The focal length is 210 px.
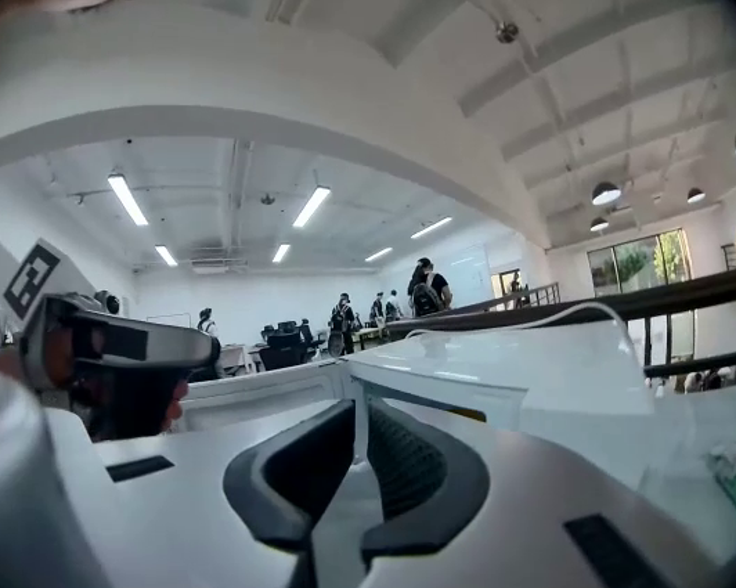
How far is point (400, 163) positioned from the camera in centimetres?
146.2

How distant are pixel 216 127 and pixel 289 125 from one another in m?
0.404

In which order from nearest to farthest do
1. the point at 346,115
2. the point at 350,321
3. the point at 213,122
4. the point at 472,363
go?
the point at 472,363 → the point at 213,122 → the point at 346,115 → the point at 350,321

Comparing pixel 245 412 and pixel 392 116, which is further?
pixel 392 116

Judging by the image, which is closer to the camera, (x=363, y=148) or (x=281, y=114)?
(x=281, y=114)

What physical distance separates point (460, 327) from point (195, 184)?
404.3 centimetres

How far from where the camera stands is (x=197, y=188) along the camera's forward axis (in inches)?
105.76

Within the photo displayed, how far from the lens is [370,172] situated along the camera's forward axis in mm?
3698

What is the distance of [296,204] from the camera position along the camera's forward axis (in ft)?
13.978

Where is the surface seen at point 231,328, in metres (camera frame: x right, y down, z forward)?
(-3.720, 0.948, 5.088)

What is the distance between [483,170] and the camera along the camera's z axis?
2418 millimetres

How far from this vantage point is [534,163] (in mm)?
3340

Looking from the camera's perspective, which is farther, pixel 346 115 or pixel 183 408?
pixel 346 115

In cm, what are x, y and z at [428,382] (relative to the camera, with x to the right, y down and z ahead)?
(7.3, 10.7, 23.8)

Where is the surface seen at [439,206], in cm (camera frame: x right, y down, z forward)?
(189.7, -231.6, 519.7)

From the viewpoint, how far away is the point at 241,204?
343.2 cm

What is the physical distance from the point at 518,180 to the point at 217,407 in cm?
576.6

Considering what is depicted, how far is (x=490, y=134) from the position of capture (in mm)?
2848

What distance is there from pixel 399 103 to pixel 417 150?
22.28 inches

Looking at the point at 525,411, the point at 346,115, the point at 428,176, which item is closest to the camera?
the point at 525,411

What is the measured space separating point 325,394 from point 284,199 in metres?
4.545

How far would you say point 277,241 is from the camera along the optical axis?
574.7 centimetres

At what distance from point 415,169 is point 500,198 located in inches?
76.07
